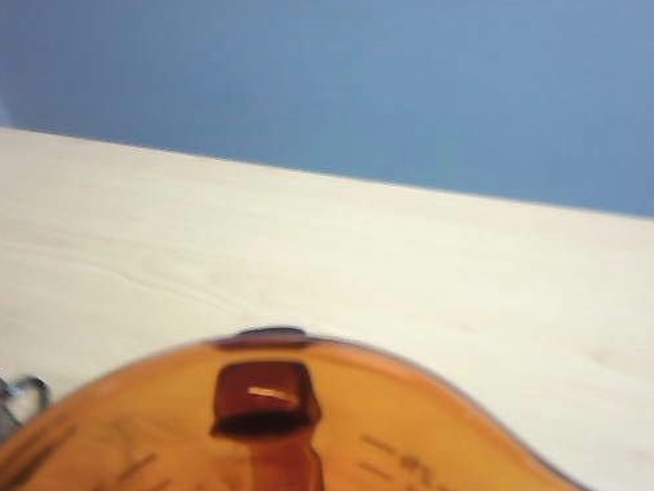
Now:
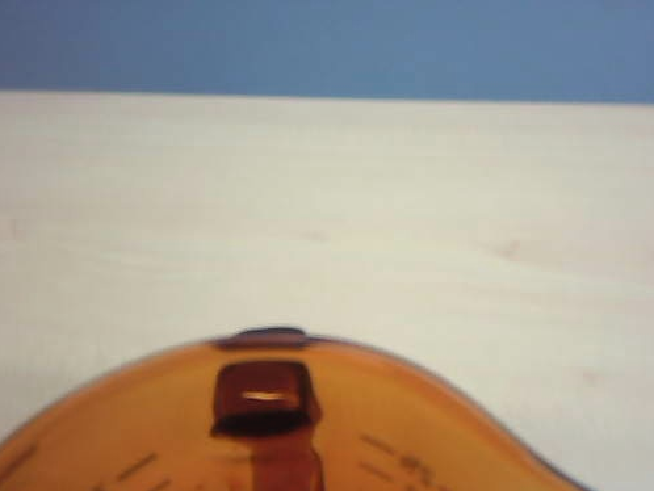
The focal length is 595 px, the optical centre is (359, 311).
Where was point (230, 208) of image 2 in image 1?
[403, 292]
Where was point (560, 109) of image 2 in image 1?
out of view
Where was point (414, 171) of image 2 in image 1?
[535, 272]
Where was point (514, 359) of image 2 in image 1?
[598, 442]
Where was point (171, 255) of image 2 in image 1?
[368, 330]
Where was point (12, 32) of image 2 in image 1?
[230, 113]
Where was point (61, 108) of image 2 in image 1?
[263, 177]
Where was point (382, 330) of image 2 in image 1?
[513, 409]
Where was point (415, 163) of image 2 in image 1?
[536, 264]
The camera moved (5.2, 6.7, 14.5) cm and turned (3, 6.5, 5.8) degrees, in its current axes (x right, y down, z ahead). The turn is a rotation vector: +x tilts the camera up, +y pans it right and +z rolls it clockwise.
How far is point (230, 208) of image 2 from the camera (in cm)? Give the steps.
Same point in image 1: (403, 292)
Lens distortion: small
Corrected for the turn = (403, 292) rotated by (-3, -6.5, -5.8) degrees = (335, 322)
Shift in y = 322 - 208 = 114 px
Pixels from centre = 322 - 311 = 11 px
Depth = (focal length * move down - pixels from centre * move ahead) / shift = (595 * 6.7 - 11 * 14.5) / 114 = (3986.5 - 159.5) / 114 = 3827 / 114 = 33.6 cm
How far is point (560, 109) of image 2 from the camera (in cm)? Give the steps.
Same point in image 1: out of view, so can't triangulate
Depth by eye ≈ 42.5 cm
